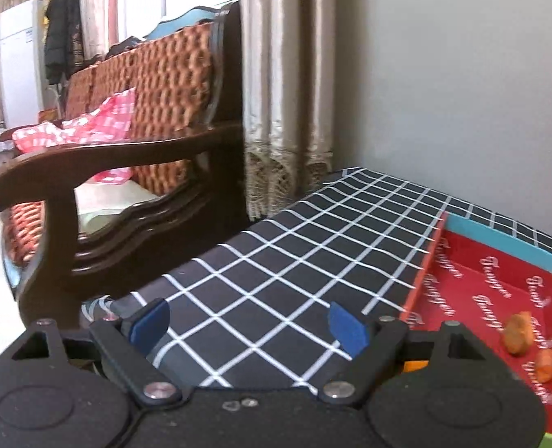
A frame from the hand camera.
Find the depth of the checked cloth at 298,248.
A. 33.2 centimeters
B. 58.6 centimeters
A
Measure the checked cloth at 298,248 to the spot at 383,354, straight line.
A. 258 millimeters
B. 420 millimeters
A
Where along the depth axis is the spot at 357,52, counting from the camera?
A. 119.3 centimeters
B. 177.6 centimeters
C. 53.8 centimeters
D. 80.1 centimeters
C
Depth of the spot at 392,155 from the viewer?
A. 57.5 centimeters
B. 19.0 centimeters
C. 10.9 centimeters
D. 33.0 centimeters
A
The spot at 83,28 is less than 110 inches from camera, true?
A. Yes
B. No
A
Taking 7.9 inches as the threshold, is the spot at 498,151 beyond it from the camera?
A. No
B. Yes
B
